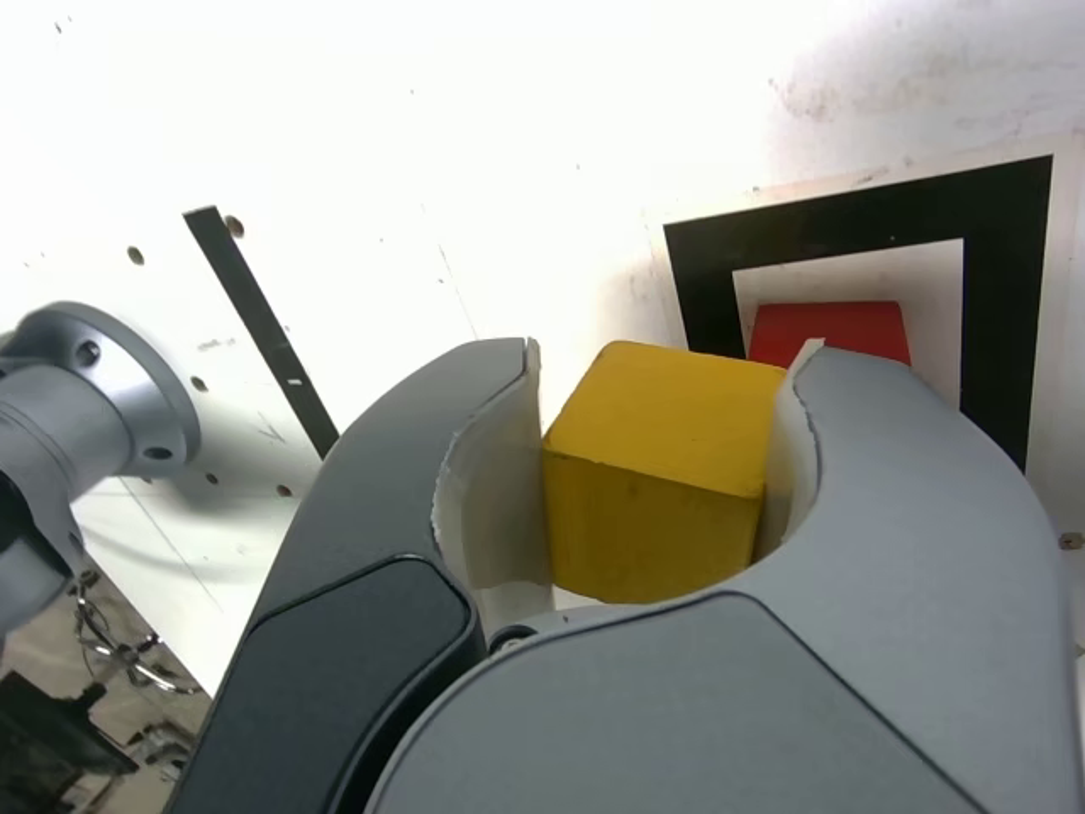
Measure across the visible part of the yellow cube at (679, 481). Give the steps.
Real size: about 3.7 cm
Edges: (543, 460), (763, 494)
Size in the image = sqrt((763 - 543)^2 + (494 - 460)^2) = 223 px
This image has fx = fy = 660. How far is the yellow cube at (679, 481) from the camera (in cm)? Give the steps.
Depth = focal length * real size / size in the image = 660 * 3.7 / 223 = 11.0 cm
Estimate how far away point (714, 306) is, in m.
0.21
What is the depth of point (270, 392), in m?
0.31
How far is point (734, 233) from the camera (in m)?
0.20
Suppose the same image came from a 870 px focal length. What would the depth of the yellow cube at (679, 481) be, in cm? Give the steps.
Depth = focal length * real size / size in the image = 870 * 3.7 / 223 = 14.4 cm
